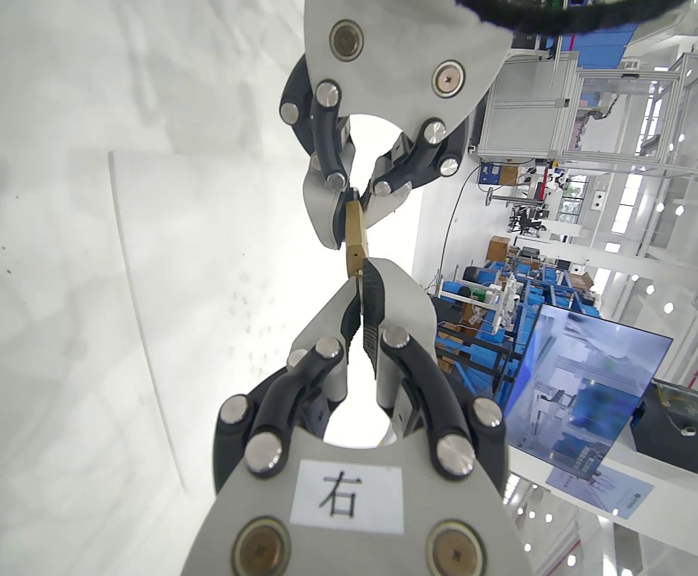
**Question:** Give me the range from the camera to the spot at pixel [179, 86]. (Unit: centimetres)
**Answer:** 15.2 centimetres

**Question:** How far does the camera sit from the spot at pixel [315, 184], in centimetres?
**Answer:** 14.2 centimetres

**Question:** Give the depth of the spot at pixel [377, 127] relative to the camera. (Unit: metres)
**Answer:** 0.315 metres

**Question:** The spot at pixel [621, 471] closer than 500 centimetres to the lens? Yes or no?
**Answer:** Yes

